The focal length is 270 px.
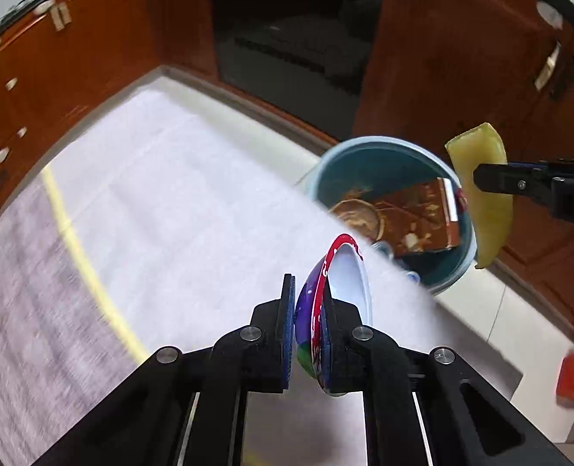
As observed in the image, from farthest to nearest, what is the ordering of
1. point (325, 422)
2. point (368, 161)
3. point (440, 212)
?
point (368, 161) > point (440, 212) > point (325, 422)

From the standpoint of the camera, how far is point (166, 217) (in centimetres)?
23.2

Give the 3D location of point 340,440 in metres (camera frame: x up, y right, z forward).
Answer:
(-0.153, 0.036, 0.150)

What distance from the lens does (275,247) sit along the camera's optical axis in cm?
22.0

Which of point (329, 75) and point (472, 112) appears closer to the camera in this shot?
point (472, 112)

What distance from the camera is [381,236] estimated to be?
0.42 meters

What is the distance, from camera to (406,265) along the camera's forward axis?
37.3cm

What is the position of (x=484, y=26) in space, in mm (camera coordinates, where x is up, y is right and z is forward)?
(359, 343, 262)

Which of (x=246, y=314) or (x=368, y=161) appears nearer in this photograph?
(x=246, y=314)

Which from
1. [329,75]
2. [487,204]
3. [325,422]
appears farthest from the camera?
[329,75]

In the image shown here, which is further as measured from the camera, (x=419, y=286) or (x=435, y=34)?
(x=435, y=34)

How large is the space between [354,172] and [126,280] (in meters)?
0.34

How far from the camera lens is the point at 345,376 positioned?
6.6 cm

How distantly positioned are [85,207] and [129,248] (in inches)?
3.63

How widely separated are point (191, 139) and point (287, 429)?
11.65 inches

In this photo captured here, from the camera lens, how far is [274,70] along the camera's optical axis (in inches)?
28.31

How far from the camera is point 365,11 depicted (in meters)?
0.40

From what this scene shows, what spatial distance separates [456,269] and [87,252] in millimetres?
404

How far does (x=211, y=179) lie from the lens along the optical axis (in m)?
0.25

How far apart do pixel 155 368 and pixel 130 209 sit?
0.22 meters

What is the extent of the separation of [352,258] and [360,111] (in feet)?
2.01

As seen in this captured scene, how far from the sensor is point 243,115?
3.268 feet

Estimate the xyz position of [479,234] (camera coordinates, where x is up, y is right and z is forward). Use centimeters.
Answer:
(-0.3, 12.9, 14.6)
